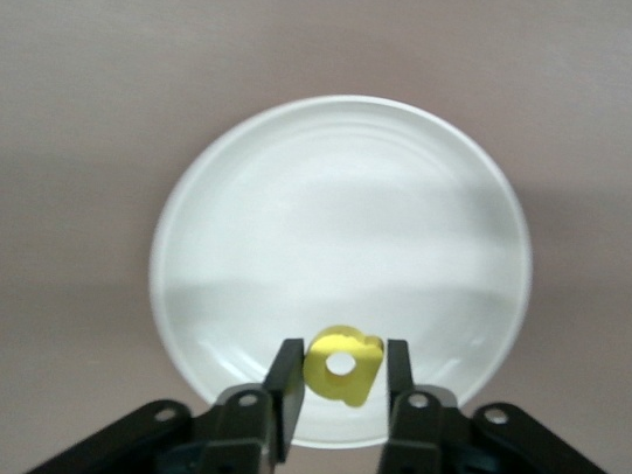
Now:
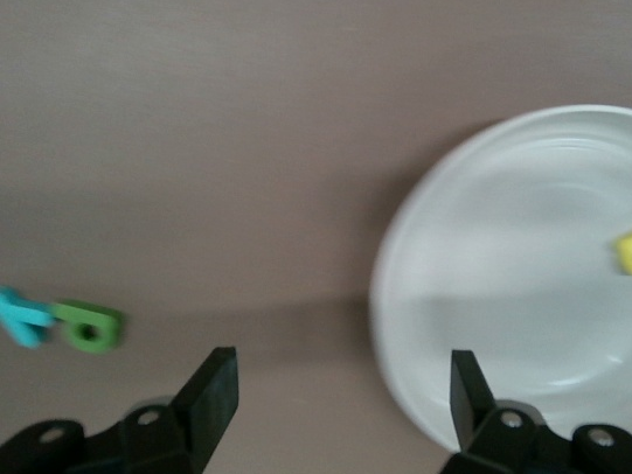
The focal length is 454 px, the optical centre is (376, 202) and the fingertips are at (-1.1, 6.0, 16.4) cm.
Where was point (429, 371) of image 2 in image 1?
[212, 342]
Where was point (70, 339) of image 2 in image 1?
out of view
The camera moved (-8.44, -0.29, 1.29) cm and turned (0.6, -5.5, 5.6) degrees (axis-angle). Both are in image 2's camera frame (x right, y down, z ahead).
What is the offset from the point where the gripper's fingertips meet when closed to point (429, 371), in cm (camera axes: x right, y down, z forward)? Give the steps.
Same point in image 1: (212, 342)
Lens distortion: small
With the camera's turn undone = (212, 342) rotated by (-0.6, 5.5, -5.6) degrees = (273, 356)
Shift in x = 273 - 429 = -156 px
Pixels from centre = 273 - 376 = -103 px
Depth = (focal length · move right - pixels from centre · move ahead) / shift = (454 · (-8.44) - (-103) · 1.29) / (-156) = (-3831.76 - (-132.87)) / (-156) = -3698.89 / (-156) = 23.7 cm
Right of the camera = (x - centre x) · depth / focal length = (429 - 376) · 23.7 / 454 = 2.8 cm
Down from the camera = (y - centre y) · depth / focal length = (371 - 202) · 23.7 / 454 = 8.8 cm
From the fingertips = (right, down, depth) - fingertips = (2.8, 8.8, 23.7) - (-1.1, 6.0, 16.4) = (3.9, 2.8, 7.3) cm
Would closing now pinch that exact spot? no
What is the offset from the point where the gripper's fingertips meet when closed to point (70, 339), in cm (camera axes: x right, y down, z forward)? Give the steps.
Same point in image 1: out of view, so can't triangulate
Estimated depth ≈ 24.0 cm
Right of the camera ≈ -16.4 cm
Down from the camera ≈ 7.3 cm
From the fingertips = (right, down, depth) - fingertips = (-16.4, 7.3, 24.0) - (-1.1, 6.0, 16.4) = (-15.3, 1.3, 7.6) cm
Would closing now pinch that exact spot? no
